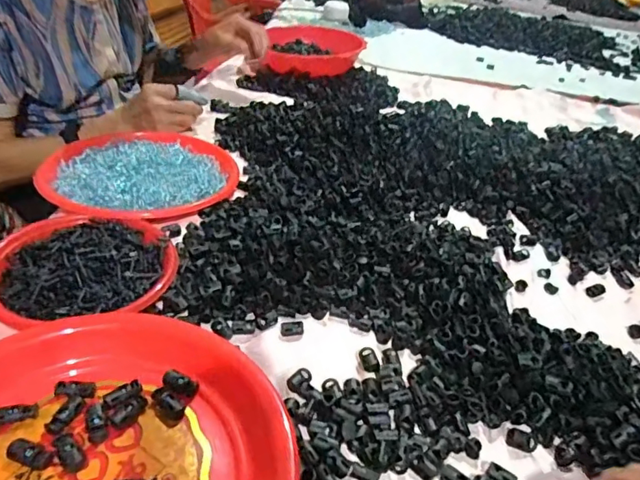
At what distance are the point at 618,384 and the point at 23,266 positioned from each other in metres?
0.520

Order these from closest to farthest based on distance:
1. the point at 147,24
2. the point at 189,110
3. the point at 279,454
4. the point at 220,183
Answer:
the point at 279,454 → the point at 220,183 → the point at 189,110 → the point at 147,24

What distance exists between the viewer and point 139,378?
1.230 feet

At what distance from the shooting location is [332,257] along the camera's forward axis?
19.28 inches

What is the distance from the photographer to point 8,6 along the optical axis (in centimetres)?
66.9

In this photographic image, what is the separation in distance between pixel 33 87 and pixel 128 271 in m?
0.457

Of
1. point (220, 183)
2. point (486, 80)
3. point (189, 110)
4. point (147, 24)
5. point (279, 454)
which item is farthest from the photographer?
point (486, 80)

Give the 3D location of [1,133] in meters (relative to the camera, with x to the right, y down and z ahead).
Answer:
(-0.493, -0.165, 0.763)

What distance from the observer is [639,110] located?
982 mm

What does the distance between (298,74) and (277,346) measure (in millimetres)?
655

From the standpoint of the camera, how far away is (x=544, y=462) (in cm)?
36.4

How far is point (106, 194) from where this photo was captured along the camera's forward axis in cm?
53.3

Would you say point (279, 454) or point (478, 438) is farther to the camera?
point (478, 438)

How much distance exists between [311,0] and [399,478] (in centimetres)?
152.2

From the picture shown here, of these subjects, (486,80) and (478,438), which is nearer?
(478,438)

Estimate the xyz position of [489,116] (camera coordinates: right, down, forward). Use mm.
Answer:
(317, -232, 924)

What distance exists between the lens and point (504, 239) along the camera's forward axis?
59.0 cm

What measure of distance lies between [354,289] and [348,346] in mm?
61

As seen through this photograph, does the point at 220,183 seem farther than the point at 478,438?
Yes

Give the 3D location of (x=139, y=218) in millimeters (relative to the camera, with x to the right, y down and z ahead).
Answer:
(-187, -22, 513)

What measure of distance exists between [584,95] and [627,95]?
0.352ft

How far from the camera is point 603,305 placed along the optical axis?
0.519m

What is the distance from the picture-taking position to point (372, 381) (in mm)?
397
